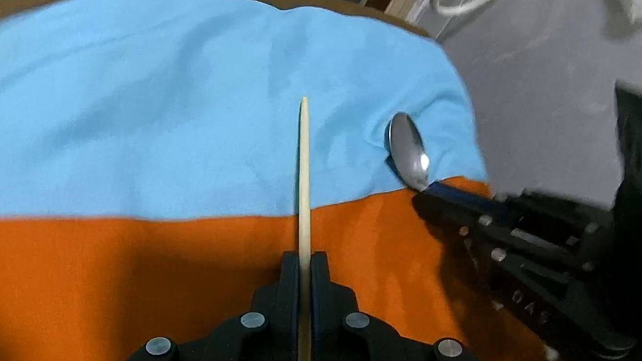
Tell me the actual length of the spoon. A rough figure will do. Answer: 49 millimetres.
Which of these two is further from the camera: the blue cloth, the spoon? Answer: The spoon.
